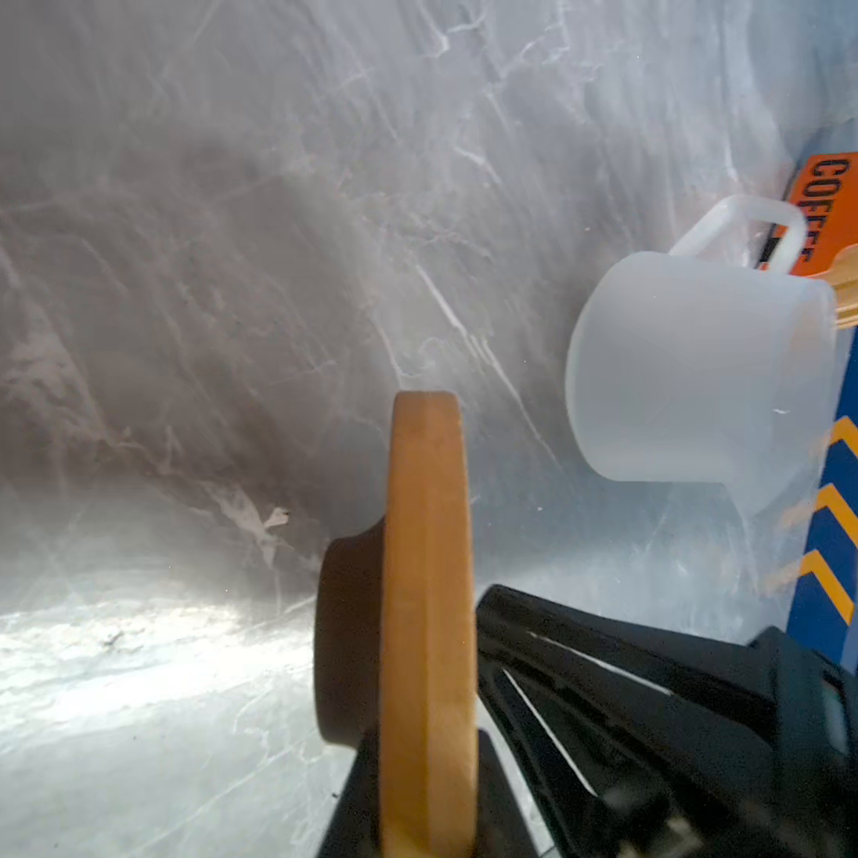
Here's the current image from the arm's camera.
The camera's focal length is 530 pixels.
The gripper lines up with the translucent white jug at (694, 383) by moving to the right.
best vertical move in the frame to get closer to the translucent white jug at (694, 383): up
